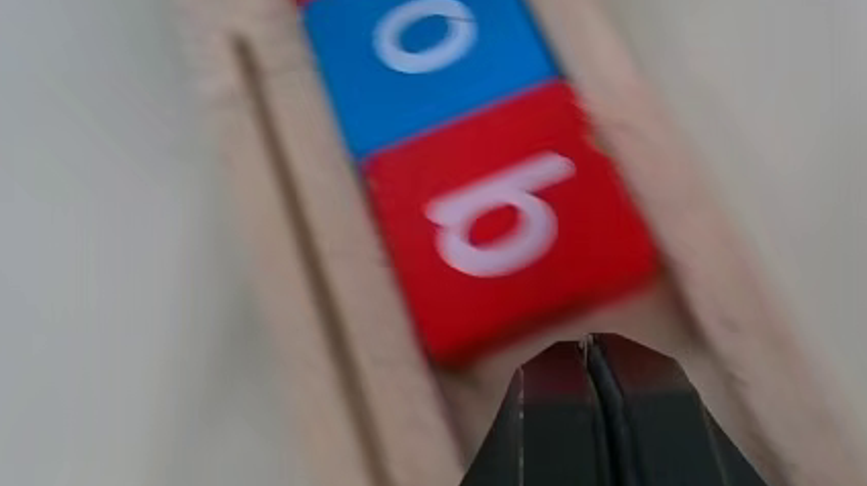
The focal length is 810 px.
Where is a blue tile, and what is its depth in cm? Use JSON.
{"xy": [428, 39], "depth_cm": 12.3}
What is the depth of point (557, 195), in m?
0.110
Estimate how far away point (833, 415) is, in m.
0.099
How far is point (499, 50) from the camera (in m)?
0.120
